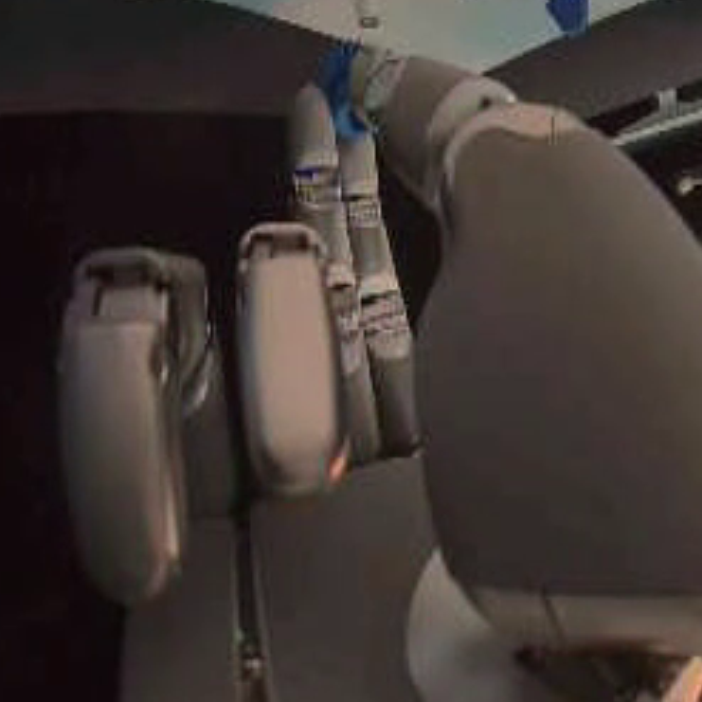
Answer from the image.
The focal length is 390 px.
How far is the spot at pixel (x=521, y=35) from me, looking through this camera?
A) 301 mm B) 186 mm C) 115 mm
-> B
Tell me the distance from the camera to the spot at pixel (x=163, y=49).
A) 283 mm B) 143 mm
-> B
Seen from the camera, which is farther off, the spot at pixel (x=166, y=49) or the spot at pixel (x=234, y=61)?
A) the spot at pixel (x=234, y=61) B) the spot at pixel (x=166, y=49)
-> A
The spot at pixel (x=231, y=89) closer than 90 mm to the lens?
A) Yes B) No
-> B
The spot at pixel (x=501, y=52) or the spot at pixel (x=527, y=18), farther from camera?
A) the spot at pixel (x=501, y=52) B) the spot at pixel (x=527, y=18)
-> A
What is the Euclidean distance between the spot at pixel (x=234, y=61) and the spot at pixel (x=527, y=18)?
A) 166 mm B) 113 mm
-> A
